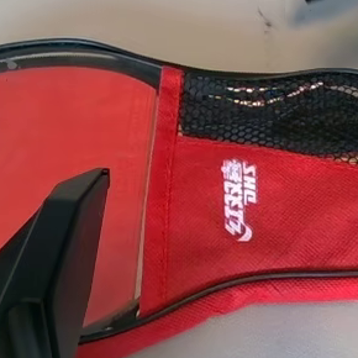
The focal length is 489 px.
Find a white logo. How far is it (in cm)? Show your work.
Position in the image: (237, 200)
Edge pixels: (224, 201), (256, 199)
Size in the image = √((256 − 224)² + (201 − 199)²) = 32 px
Actual size ≈ 1.4 cm
Depth = focal length × actual size ÷ size in the image = 489 × 1.4 ÷ 32 = 21.4 cm
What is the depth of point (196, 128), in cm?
23.9
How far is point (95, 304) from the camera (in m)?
0.198
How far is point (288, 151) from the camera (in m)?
0.225
